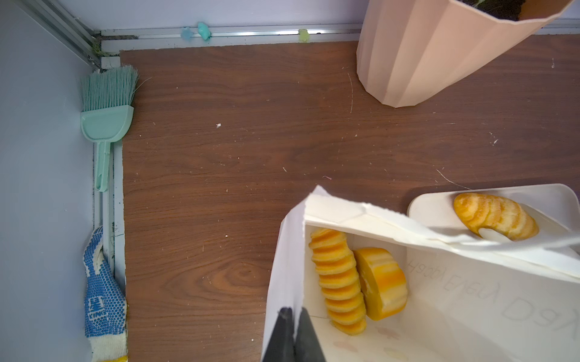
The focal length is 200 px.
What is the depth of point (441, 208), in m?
0.341
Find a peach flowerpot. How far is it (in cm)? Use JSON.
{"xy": [427, 42], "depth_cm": 22.2}
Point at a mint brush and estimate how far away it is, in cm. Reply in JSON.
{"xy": [109, 87], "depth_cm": 35.5}
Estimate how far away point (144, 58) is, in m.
0.371
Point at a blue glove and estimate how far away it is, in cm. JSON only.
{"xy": [105, 304], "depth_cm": 31.6}
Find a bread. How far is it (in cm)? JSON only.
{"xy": [490, 211], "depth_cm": 30.2}
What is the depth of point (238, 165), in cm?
35.2
